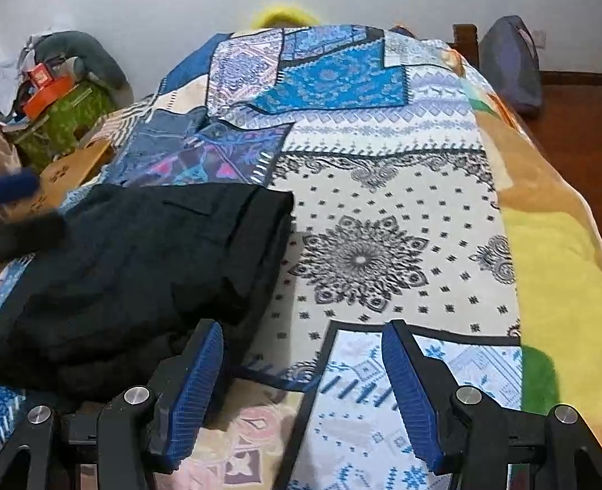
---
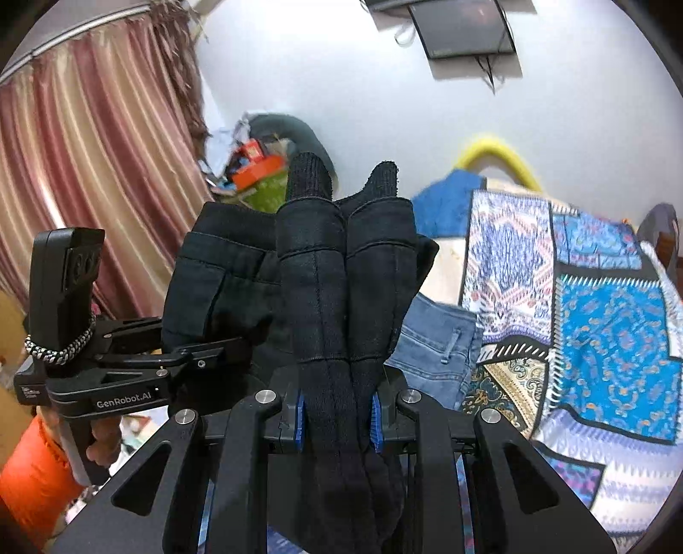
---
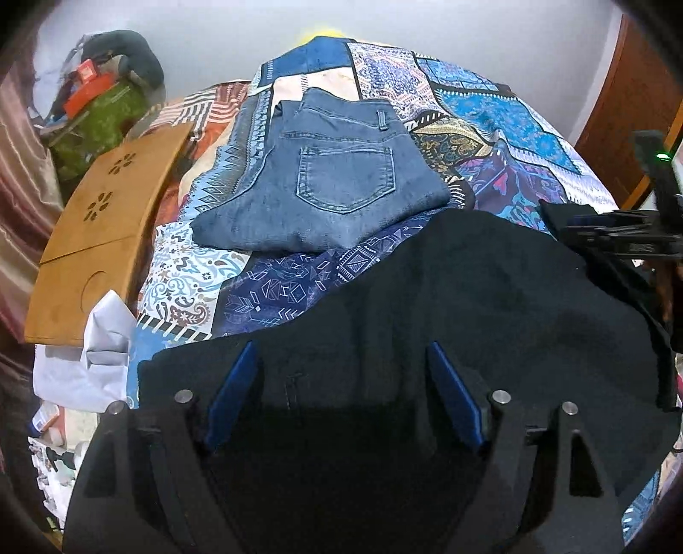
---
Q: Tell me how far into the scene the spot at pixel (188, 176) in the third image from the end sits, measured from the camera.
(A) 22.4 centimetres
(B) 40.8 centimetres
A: B
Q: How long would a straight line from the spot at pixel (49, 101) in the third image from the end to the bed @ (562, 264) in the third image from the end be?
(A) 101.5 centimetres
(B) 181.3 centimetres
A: B
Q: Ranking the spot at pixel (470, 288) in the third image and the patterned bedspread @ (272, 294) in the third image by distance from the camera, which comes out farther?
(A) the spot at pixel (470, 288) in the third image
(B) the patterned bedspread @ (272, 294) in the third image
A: B
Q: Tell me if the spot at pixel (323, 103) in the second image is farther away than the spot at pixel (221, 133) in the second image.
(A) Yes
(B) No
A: B
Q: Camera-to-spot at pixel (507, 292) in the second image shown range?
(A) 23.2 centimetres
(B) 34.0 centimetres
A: B
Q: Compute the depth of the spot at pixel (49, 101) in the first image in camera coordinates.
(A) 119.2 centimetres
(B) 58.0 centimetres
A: A
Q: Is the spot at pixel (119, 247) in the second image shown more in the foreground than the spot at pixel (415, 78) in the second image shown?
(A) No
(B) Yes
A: A
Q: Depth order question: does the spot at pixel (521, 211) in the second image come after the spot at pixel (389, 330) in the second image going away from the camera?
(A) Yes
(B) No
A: A
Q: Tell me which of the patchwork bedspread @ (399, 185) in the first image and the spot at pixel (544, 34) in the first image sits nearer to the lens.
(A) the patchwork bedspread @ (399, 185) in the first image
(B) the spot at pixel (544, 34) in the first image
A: A
